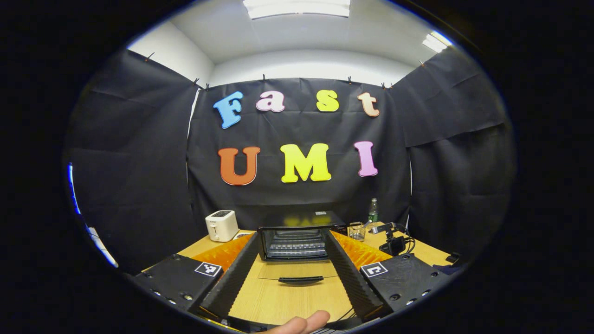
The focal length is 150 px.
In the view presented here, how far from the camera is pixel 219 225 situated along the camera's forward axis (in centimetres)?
57.5

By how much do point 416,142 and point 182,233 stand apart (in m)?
1.846

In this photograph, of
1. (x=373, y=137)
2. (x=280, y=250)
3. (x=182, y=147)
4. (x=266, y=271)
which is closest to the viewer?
(x=266, y=271)

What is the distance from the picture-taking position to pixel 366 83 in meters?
1.073

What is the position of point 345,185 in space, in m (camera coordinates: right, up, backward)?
(0.331, -0.115, -0.925)

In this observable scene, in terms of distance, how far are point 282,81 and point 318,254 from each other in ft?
4.356

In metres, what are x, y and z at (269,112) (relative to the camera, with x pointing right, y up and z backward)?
(-0.184, 0.478, -0.984)

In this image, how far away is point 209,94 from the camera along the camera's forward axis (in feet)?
3.114

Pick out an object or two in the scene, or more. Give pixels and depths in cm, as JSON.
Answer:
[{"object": "black electric oven", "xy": [297, 240], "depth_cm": 56.8}, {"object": "white toaster", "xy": [222, 225], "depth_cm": 58.2}]

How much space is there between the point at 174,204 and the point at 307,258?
0.842 meters

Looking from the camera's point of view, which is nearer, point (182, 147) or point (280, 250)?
point (280, 250)

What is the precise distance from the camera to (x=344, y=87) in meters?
1.049

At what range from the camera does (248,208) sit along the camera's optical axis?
0.892 m

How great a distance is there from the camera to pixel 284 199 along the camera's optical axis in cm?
90.7

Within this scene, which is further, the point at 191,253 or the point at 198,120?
the point at 198,120

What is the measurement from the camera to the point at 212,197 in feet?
2.868

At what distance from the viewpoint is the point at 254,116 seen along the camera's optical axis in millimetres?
976

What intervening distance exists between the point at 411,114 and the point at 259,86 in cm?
130.0
